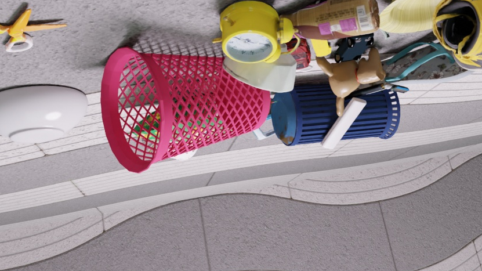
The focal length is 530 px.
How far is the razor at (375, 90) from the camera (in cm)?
103.0
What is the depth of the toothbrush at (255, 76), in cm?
99.6
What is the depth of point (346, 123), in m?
1.066
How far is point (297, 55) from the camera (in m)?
0.887
